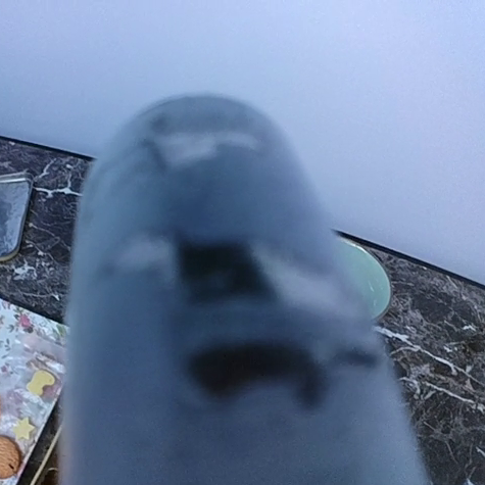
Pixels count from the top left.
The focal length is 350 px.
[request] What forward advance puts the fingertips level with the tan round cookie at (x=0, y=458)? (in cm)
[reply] Estimated 7.0 centimetres.
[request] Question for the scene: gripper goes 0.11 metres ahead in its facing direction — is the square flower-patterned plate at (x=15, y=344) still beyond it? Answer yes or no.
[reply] Yes
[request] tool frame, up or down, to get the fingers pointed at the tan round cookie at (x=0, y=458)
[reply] Move the gripper down.
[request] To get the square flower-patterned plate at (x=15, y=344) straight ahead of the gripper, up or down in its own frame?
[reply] The gripper should go down.
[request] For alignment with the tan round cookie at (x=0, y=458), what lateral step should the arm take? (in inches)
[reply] Around 6.7 inches left.
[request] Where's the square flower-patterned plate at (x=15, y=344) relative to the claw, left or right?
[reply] I'd say left.
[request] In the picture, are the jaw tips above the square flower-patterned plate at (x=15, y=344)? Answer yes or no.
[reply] No.
